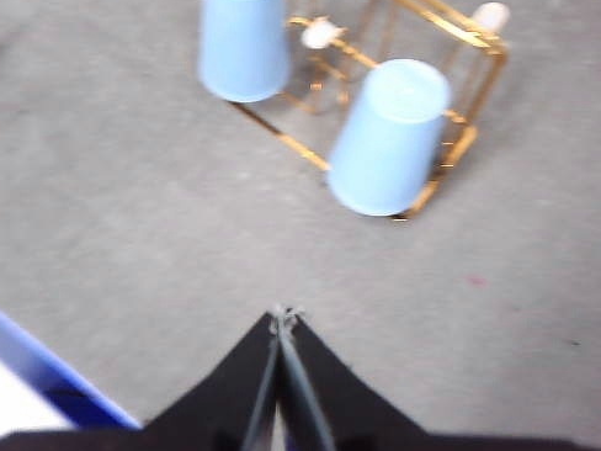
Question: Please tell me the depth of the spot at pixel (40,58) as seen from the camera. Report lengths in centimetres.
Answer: 55.3cm.

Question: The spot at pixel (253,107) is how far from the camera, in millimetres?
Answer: 541mm.

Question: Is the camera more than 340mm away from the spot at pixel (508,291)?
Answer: Yes.

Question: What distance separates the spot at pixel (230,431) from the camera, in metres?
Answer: 0.078m.

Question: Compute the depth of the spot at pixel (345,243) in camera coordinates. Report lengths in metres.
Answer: 0.489m.

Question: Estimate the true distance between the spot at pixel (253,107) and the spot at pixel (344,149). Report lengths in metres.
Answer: 0.150m.

